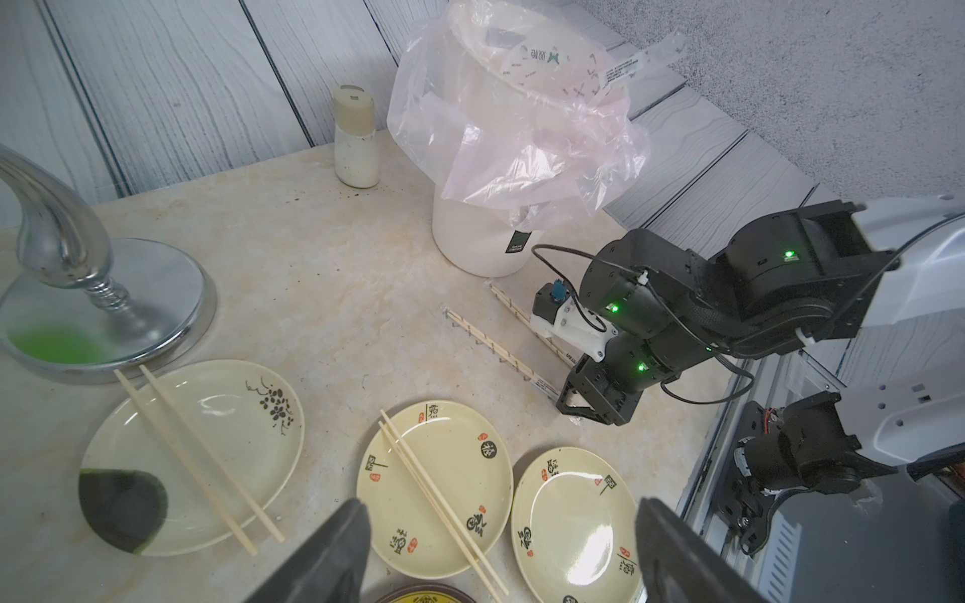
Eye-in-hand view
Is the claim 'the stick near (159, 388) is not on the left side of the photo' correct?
No.
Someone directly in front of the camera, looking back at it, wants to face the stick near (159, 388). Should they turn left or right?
Right.
